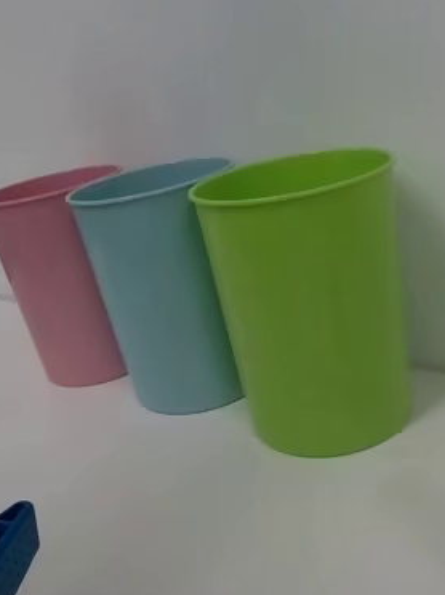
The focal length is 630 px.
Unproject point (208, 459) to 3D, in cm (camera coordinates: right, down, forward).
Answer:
(-1.2, 14.3, 55.0)

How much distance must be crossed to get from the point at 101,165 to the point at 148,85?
13.2 cm

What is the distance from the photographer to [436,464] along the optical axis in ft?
1.57

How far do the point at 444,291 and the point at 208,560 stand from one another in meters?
0.32

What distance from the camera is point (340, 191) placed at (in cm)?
43.4

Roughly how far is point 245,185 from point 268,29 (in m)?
0.14

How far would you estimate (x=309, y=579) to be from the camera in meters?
0.40

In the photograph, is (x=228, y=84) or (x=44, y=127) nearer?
(x=228, y=84)

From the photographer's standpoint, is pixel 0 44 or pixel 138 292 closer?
pixel 138 292

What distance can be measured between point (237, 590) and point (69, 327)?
0.39 m

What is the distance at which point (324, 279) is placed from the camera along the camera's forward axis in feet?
1.50

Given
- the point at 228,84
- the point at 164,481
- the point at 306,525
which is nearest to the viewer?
the point at 306,525

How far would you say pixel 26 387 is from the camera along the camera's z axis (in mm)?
779

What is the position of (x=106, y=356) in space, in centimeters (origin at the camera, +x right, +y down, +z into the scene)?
(-13.2, 6.9, 73.2)

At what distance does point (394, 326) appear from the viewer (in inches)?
19.74

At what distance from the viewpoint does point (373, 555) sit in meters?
0.40

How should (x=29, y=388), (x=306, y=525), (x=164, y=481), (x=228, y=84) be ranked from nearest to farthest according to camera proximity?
(x=306, y=525) < (x=164, y=481) < (x=228, y=84) < (x=29, y=388)

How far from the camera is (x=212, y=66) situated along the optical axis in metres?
0.64

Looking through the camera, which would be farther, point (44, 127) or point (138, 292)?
point (44, 127)

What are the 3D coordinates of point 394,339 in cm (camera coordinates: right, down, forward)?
(14.0, 3.4, 50.4)

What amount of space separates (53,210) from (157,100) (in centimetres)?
16.6

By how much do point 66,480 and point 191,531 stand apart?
15.5cm

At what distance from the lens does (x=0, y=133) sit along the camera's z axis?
3.010ft
